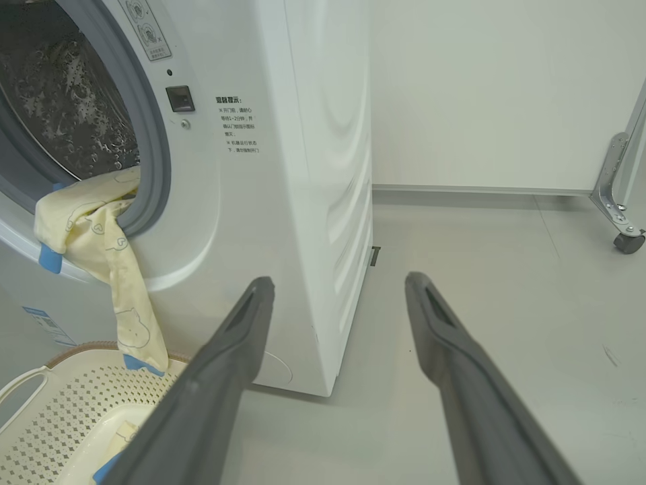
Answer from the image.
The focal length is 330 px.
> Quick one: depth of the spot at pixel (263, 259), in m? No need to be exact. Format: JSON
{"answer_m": 0.37}
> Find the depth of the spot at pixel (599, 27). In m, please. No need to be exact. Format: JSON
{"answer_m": 0.64}
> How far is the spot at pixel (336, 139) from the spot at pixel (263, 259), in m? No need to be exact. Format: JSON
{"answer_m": 0.18}
